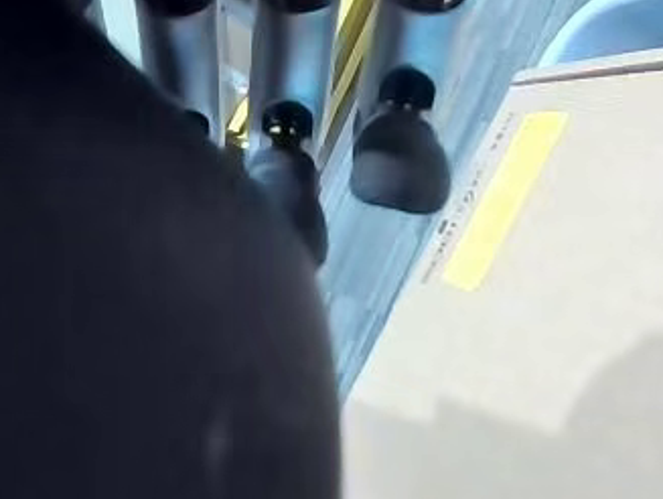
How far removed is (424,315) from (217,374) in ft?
1.082

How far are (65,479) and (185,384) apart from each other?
0.013m

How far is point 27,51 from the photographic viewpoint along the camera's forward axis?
54 mm

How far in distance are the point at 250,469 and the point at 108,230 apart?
0.082ft

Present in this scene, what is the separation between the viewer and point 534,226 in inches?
13.47

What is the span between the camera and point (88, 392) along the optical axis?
49 millimetres

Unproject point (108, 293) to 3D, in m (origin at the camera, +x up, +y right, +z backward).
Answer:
(-0.004, -0.019, -0.052)

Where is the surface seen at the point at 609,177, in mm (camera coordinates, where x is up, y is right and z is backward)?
(33, 121, -319)

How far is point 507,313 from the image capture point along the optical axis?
33.1 centimetres

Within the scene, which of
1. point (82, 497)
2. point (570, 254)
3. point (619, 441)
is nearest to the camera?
point (82, 497)

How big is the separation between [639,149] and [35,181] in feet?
1.011

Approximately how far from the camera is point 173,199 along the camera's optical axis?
2.31 inches

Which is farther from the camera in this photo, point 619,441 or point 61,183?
point 619,441

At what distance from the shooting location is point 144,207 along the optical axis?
0.185 ft

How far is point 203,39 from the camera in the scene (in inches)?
4.65

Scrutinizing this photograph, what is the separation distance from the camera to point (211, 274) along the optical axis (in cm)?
6.0

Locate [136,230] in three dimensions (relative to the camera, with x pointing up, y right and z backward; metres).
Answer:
(0.002, -0.017, -0.055)

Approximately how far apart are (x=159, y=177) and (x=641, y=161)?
29.2 centimetres

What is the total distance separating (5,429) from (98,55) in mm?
36

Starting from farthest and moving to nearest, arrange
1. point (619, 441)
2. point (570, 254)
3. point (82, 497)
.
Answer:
point (570, 254) → point (619, 441) → point (82, 497)

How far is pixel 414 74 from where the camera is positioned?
0.424 feet

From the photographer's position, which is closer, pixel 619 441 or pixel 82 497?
pixel 82 497

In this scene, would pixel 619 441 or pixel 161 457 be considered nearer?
pixel 161 457
